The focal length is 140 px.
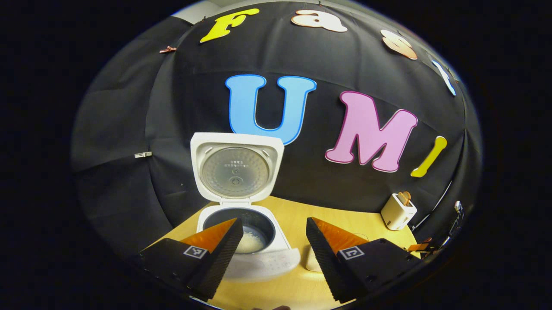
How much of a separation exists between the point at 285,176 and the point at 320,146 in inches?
8.93

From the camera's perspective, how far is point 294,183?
0.629 m

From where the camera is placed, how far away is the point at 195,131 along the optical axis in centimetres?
60.0

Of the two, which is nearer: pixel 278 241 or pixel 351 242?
pixel 351 242

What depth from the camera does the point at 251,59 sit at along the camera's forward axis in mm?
390

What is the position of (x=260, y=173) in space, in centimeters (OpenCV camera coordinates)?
(-4.7, 4.8, 40.1)

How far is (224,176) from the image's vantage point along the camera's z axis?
371mm

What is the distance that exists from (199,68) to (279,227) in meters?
0.795

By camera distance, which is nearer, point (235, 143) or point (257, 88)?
point (235, 143)

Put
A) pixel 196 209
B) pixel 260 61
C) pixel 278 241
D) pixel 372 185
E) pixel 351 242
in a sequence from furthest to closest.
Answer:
pixel 196 209
pixel 372 185
pixel 260 61
pixel 278 241
pixel 351 242

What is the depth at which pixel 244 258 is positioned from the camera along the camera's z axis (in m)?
0.204

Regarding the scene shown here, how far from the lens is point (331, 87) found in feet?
1.258

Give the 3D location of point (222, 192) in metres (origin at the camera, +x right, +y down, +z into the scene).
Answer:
(-0.169, 0.119, 0.400)

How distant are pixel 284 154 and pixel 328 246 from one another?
0.488 meters

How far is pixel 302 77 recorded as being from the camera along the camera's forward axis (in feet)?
1.279

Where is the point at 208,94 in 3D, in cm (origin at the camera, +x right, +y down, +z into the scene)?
(-29.8, -32.3, 49.1)

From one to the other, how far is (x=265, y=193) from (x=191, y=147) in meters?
0.279

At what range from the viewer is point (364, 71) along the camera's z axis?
314 mm

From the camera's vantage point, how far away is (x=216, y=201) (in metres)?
0.405

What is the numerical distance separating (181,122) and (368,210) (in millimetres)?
1178

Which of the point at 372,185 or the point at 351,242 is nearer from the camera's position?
the point at 351,242

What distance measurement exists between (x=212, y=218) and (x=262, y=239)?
185 mm

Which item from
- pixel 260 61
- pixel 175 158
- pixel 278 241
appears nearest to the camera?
pixel 278 241
